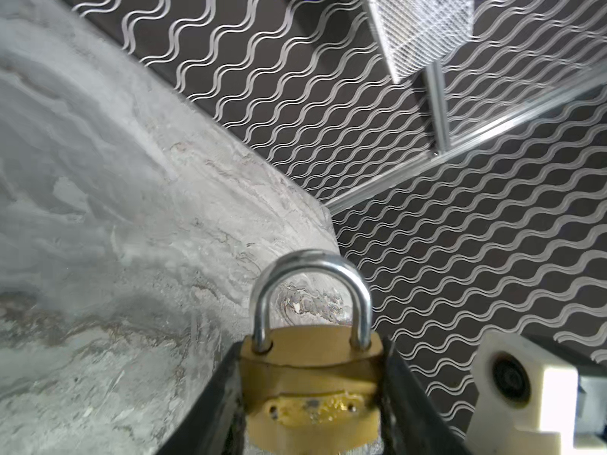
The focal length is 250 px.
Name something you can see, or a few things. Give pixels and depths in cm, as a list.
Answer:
- brass padlock (311, 378): 7.6 cm

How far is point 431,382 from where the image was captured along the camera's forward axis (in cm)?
62.7

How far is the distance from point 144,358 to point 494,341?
0.909 ft

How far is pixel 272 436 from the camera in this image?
3.19 inches

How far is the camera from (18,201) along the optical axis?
21.0 cm

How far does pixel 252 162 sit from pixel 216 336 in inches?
13.15

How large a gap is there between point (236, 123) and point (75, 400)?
466mm

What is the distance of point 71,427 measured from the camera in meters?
0.195

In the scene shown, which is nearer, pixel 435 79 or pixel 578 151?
pixel 435 79

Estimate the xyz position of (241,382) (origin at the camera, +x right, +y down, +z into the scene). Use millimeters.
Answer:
(-19, 46, 84)

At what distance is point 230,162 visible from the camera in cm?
47.1

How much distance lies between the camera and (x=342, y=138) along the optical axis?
25.40 inches

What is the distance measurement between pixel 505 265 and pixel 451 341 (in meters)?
0.218

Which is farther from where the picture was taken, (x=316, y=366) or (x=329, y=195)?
(x=329, y=195)

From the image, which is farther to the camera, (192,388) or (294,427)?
(192,388)

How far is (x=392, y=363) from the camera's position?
84mm

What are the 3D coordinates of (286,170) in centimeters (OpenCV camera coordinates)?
(-4.6, -14.9, 69.9)

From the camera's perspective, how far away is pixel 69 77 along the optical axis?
275 mm
